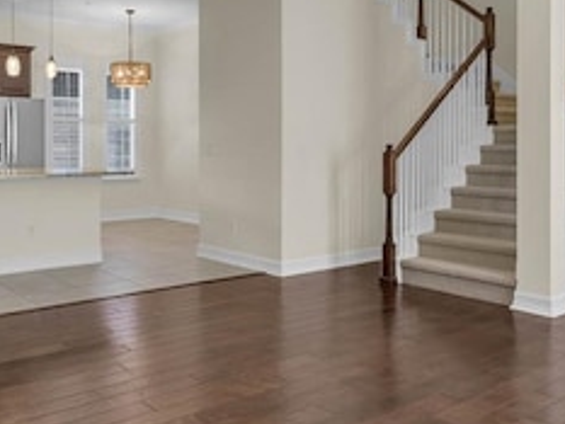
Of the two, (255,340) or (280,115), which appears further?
(280,115)

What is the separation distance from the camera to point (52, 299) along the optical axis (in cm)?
489

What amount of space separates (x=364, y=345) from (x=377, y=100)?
328 centimetres

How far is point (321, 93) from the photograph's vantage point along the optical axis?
6.09 m

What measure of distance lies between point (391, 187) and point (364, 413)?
2923 millimetres

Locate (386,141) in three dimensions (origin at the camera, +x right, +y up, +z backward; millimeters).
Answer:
(1055, 764, -6725)

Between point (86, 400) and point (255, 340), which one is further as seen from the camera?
point (255, 340)

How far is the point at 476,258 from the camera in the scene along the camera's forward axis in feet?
18.0

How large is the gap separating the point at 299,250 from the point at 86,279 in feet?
6.36

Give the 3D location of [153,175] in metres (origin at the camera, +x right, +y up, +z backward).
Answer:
(-2.09, 0.62, -10.16)

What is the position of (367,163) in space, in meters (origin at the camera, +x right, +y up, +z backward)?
(0.84, 0.53, -6.60)

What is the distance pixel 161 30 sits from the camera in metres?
9.87

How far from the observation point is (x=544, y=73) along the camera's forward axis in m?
4.58

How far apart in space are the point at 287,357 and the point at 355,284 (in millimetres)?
1945

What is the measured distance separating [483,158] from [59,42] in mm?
6210

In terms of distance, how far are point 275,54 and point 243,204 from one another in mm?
1504

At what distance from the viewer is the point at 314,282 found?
5.68 metres

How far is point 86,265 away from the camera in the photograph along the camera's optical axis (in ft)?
20.3

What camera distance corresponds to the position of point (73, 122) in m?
9.29

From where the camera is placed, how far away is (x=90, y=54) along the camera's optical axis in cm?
934

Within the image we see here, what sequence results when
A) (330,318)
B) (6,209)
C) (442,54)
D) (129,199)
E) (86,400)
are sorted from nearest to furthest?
1. (86,400)
2. (330,318)
3. (6,209)
4. (442,54)
5. (129,199)

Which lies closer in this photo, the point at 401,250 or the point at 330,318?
the point at 330,318

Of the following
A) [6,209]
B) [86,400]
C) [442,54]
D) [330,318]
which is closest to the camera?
[86,400]
